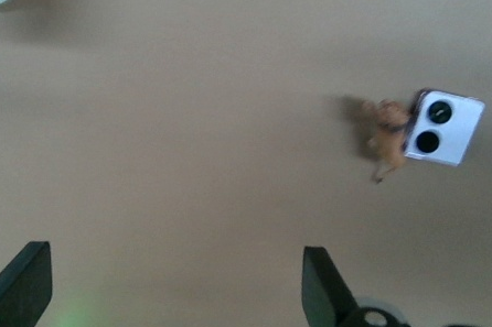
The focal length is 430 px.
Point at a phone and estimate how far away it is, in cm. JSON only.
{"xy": [445, 118], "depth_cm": 50.9}
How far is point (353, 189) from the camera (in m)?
0.56
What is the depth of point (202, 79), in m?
0.53
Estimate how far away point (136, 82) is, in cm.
53.1
